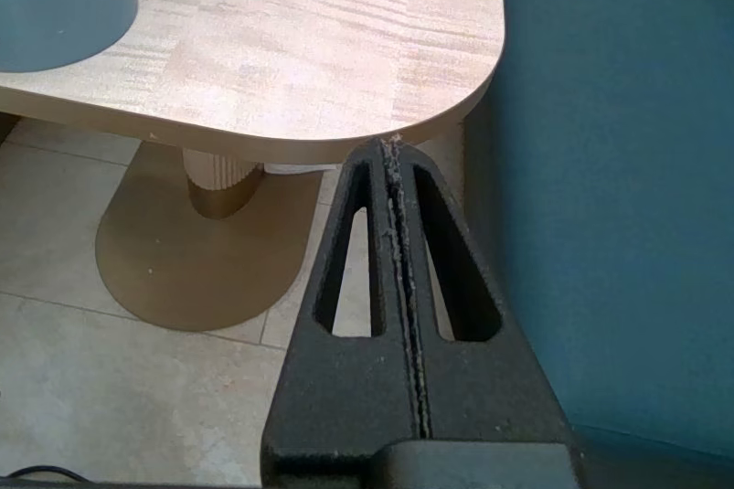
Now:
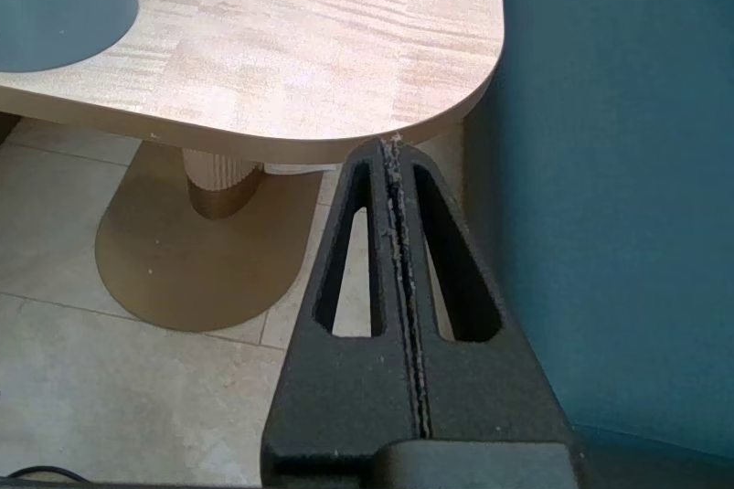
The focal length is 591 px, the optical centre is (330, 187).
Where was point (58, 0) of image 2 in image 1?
[57, 0]
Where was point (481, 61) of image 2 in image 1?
[481, 61]
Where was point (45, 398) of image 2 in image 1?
[45, 398]
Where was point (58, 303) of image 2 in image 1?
[59, 303]
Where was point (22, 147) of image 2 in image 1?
[22, 146]
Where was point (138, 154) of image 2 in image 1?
[138, 154]
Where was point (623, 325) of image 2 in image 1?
[624, 326]
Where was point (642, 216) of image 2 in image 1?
[642, 216]
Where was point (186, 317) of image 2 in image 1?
[186, 317]
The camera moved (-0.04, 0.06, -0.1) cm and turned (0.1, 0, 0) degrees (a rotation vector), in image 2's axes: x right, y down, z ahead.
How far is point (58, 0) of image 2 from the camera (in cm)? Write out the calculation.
Match in image 1: (57, 0)
Lens distortion: small
Corrected for the turn = (57, 0) rotated by (-0.1, 0, 0) degrees = (57, 1)
Disparity in x = 57 - 58 = -1 px, too small to triangulate
Estimated depth ≈ 30.1 cm
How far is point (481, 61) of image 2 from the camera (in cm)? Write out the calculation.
Match in image 1: (481, 61)
Lens distortion: small
Corrected for the turn = (481, 61) rotated by (-0.1, 0, 0) degrees = (481, 62)
Disparity in y = 62 - 61 = 1 px, too small to triangulate
Estimated depth ≈ 37.6 cm
